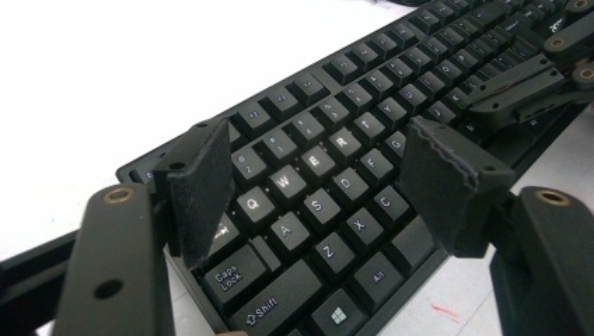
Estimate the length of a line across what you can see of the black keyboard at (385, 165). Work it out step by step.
True size ≈ 13.3 cm
Edge pixels: (327, 56), (438, 265)
Size in the image = √((438 − 327)² + (265 − 56)²) = 237 px
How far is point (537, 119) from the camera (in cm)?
18.3
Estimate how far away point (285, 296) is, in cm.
12.1
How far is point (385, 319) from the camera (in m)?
0.12
